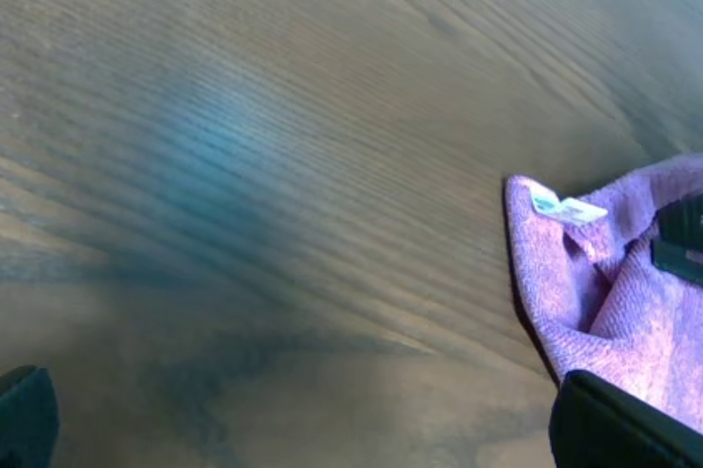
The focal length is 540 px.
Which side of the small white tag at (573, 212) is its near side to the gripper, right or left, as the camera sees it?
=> Left.
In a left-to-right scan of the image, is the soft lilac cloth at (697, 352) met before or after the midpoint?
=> After.
